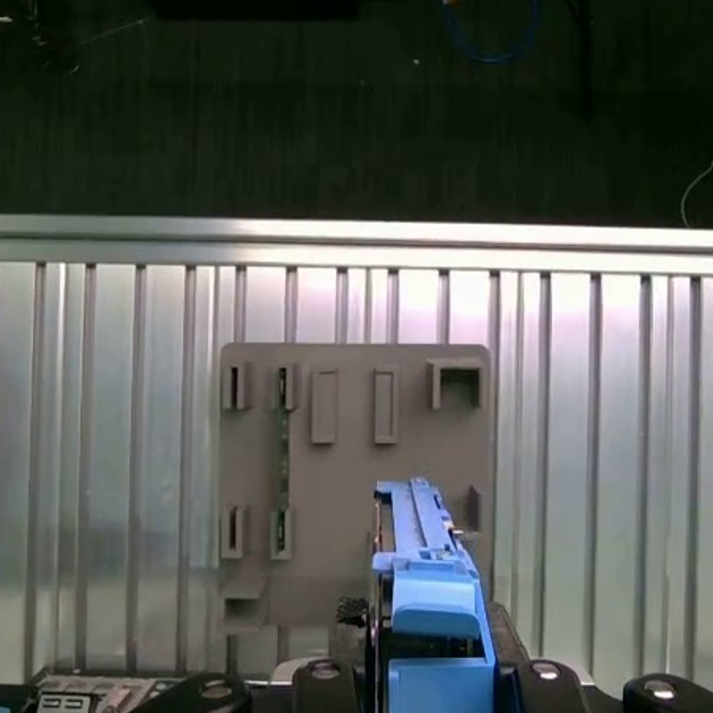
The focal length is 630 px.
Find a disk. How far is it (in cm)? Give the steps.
Position in the image: (425, 586)
Edges: (372, 611), (485, 603)
Size in the image = √((485 - 372)² + (611 - 603)²) = 113 px
True size ≈ 2.4 cm
Depth = focal length × true size / size in the image = 630 × 2.4 / 113 = 13.4 cm
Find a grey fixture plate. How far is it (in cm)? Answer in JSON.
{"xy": [350, 436], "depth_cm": 47.4}
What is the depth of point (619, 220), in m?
1.306
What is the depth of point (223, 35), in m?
1.305
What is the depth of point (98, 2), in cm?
130.5
